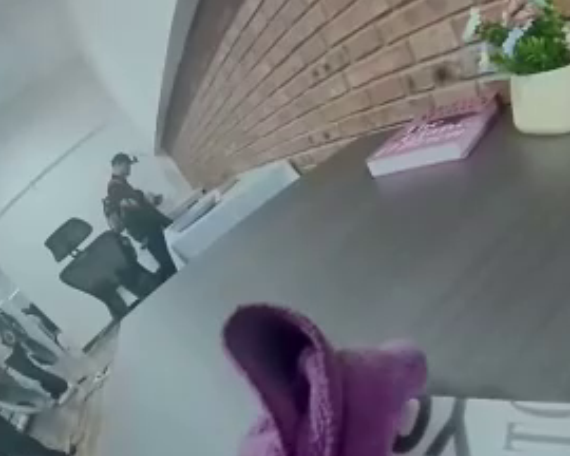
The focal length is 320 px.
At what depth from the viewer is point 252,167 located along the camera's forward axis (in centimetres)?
185.1

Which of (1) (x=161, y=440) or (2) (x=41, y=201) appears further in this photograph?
(2) (x=41, y=201)

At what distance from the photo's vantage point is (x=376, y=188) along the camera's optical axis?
0.468 metres

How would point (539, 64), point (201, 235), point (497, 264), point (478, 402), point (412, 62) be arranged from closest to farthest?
point (478, 402) < point (497, 264) < point (539, 64) < point (412, 62) < point (201, 235)

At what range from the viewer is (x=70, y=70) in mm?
3348

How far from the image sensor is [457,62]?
1.797ft

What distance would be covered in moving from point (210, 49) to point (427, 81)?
103.9cm

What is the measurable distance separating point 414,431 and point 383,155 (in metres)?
0.456

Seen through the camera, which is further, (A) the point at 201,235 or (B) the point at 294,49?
(A) the point at 201,235

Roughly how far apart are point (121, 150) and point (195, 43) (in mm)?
2593

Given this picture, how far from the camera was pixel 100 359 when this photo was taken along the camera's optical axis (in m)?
3.080

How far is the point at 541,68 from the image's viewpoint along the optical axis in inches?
12.28

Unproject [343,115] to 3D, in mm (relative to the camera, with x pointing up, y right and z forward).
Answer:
(329, 160, 931)

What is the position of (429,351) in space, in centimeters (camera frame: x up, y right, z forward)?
(-7.2, 8.8, 17.0)

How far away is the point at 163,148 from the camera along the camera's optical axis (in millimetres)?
3525

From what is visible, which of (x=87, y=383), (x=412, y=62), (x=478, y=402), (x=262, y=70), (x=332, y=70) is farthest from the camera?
(x=87, y=383)

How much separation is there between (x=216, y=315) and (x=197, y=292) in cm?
14.6

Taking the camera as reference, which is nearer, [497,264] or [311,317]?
[497,264]

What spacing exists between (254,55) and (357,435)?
1.243m

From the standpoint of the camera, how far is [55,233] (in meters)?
1.857

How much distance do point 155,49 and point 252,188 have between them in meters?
0.850

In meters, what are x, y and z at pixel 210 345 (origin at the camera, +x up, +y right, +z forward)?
(-0.129, -0.088, 0.342)

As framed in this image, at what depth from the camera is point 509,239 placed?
215mm
